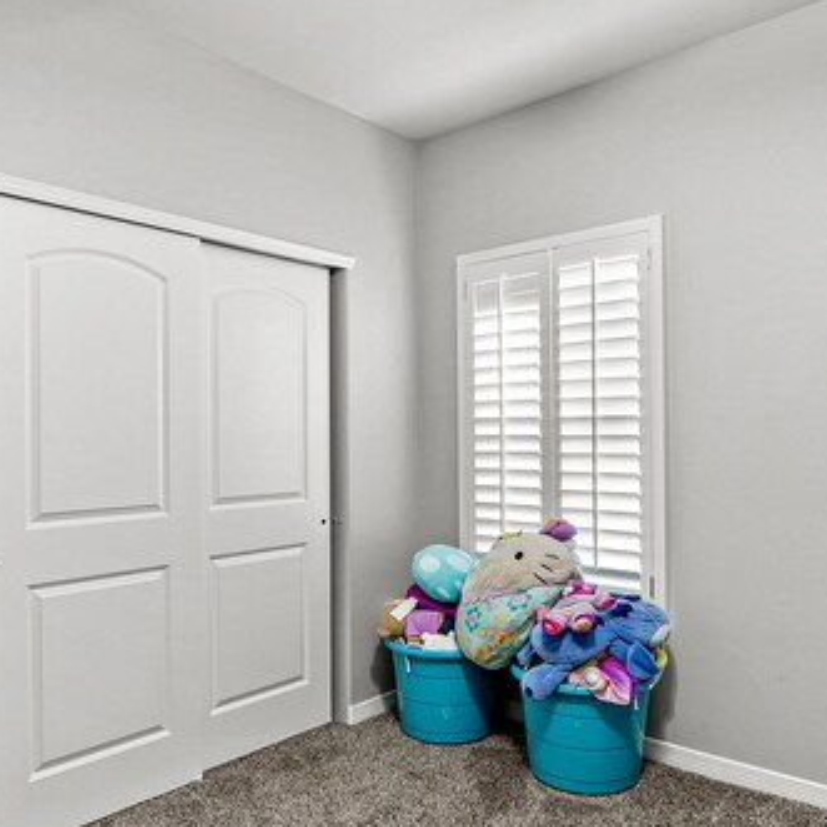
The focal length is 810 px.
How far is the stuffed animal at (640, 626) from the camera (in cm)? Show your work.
Opposite edges: (608, 610), (670, 633)
True size ≈ 23.0 cm
Size in pixels = √((670 - 608)² + (633 - 610)²) = 66 px
Distance = focal length × true size / size in pixels = 810 × 23.0 / 66 = 282.3 cm
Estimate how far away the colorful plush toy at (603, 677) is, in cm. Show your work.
Opposite edges: (574, 670), (633, 702)
True size ≈ 22.5 cm
Size in pixels = √((633 - 574)² + (702 - 670)²) = 67 px
Distance = focal length × true size / size in pixels = 810 × 22.5 / 67 = 272.0 cm
